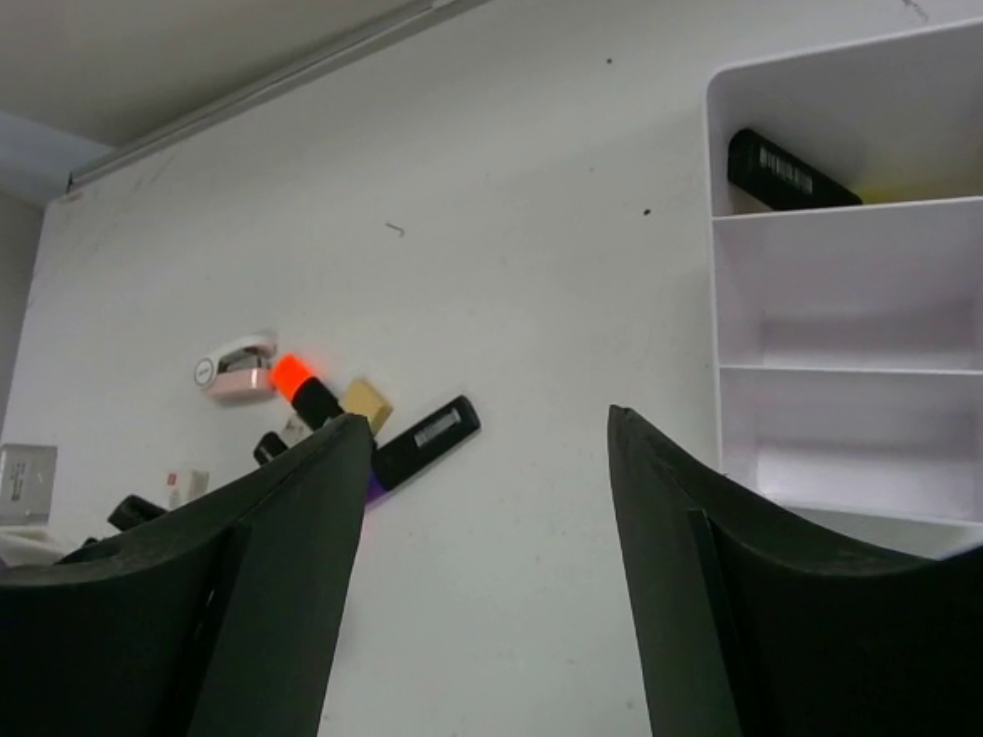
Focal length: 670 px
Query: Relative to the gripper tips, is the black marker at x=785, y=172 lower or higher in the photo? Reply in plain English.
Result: The black marker at x=785, y=172 is higher in the photo.
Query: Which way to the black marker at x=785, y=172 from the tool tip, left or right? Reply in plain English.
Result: To line up with the black marker at x=785, y=172, the gripper must shift right.
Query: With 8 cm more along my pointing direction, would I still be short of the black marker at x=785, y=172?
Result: yes
